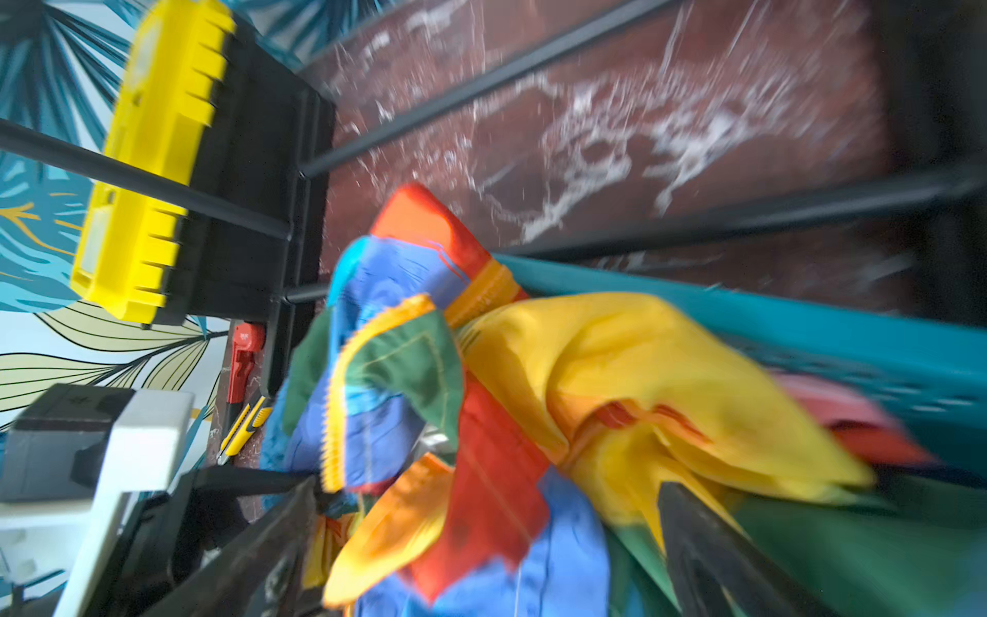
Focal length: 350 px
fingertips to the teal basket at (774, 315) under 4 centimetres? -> No.
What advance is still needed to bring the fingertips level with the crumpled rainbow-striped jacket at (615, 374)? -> 3.0 centimetres.
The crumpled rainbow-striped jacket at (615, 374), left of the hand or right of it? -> Right.
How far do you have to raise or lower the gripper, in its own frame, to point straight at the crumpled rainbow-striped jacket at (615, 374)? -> Up 1.8 centimetres.
